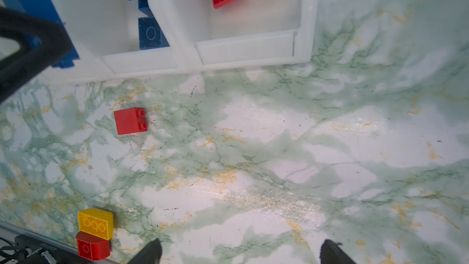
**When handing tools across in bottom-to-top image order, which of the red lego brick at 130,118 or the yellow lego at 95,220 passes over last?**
The red lego brick

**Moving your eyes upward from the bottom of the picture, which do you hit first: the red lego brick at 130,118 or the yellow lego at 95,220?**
The yellow lego

